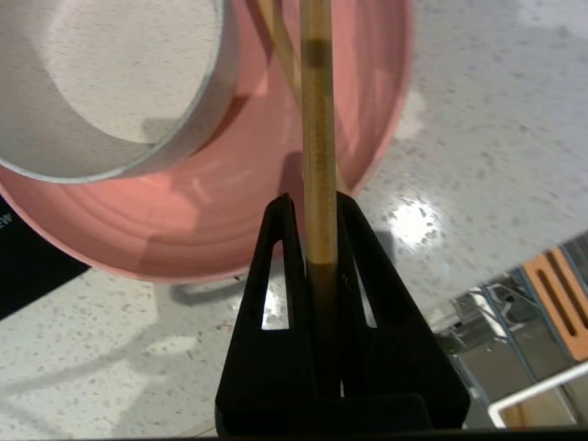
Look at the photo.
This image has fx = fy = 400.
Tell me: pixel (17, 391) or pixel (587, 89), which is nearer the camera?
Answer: Pixel (587, 89).
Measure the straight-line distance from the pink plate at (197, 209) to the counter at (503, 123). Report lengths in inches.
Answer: 5.9 inches.
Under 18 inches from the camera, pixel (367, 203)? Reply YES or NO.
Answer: YES.
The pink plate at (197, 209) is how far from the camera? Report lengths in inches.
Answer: 7.8 inches.
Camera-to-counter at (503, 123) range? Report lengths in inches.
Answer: 7.3 inches.
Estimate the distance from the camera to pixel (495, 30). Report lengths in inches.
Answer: 7.2 inches.
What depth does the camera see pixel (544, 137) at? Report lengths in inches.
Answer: 7.3 inches.
